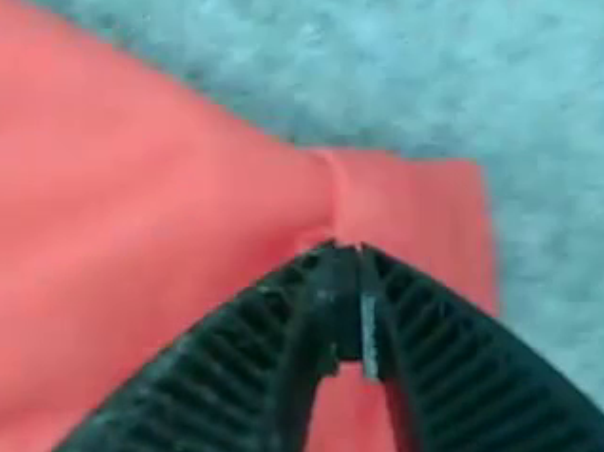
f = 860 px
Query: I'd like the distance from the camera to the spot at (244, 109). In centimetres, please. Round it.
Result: Roughly 17 centimetres.
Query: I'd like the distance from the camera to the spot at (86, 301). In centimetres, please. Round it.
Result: Roughly 15 centimetres.
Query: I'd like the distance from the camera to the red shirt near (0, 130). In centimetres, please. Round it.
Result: Roughly 15 centimetres.
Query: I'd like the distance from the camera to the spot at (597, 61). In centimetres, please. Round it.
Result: Roughly 17 centimetres.
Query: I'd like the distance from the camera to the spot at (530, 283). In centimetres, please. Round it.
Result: Roughly 18 centimetres.
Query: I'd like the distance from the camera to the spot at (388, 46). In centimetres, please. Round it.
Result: Roughly 17 centimetres.
